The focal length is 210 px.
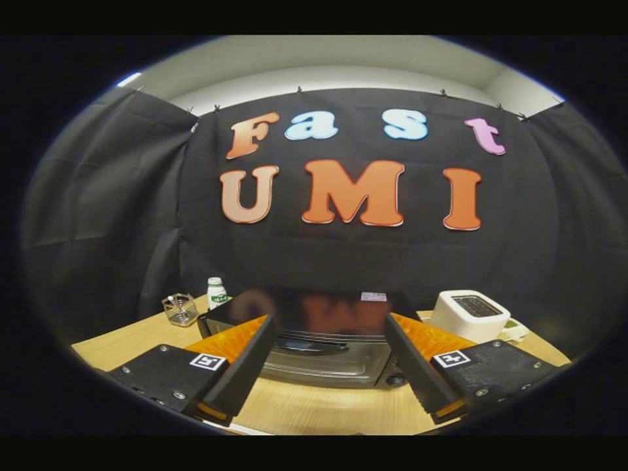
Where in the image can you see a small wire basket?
(180,309)

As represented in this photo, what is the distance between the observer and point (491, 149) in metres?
0.48

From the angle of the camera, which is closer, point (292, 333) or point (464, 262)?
point (292, 333)

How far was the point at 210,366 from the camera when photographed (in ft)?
0.21

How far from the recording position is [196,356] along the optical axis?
2.75 inches

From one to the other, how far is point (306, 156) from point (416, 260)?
534mm

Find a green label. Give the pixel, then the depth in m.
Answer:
(216, 293), 0.504 m

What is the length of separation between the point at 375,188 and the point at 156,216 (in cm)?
95.3

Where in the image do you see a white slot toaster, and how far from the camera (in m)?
[470,315], 0.283 m

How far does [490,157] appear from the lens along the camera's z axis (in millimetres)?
486

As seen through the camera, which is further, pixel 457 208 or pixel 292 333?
pixel 457 208

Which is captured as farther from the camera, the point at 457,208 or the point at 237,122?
the point at 237,122

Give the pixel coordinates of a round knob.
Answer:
(395,379)

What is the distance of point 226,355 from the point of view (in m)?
0.08

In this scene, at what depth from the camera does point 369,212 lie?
63.3 cm

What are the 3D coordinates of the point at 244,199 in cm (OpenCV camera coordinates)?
(-25.9, -15.5, 74.9)

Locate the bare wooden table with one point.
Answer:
(324, 409)

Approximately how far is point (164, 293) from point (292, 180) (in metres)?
0.86

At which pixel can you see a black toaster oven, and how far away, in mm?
(324, 327), 300 mm

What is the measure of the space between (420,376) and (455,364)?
0.060ft

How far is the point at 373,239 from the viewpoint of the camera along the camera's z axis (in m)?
0.64

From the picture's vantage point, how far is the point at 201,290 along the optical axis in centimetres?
87.0

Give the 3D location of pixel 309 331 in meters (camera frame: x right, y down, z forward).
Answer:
(-0.009, 0.164, 0.286)
